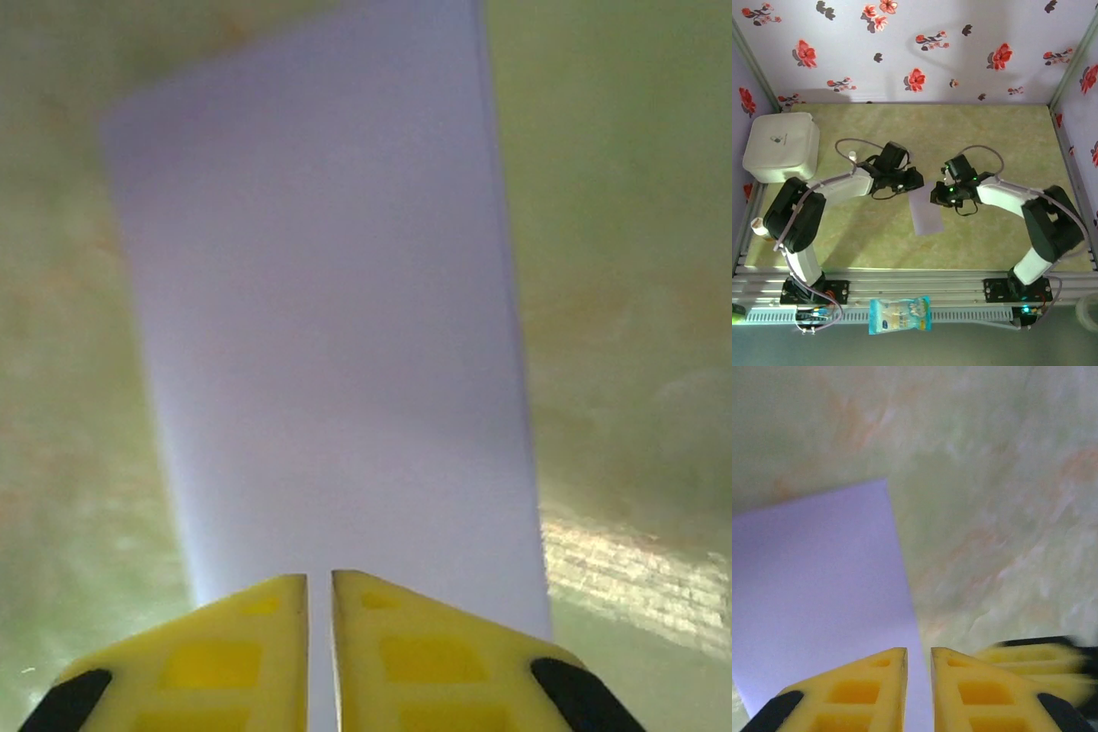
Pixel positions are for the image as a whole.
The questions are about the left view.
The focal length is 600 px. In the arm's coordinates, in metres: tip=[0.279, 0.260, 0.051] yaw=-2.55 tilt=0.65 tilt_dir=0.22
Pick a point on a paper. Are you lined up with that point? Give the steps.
Paper: pixel (319, 305)
Where the gripper would land if it went straight down: (429, 504)
Offset right in the image ≈ -0.027 m
Offset up in the image ≈ 0.041 m
Image right, in the arm's axes = (cos(yaw), sin(yaw)) = (cos(-2.55), sin(-2.55)) = (-0.830, -0.558)
Image up, in the arm's axes = (-sin(yaw), cos(yaw)) = (0.558, -0.830)
Move = offset right × image right + offset up × image up = -0.027 × (-0.830, -0.558) + 0.041 × (0.558, -0.830) = (0.045, -0.019) m
Target = tip + move = (0.279, 0.260) + (0.045, -0.019) = (0.324, 0.241) m
Length of the move = √(0.045² + (-0.019)²) = 0.049 m
Lined up (within 0.02 m)? 0.049 ≥ 0.02, so no
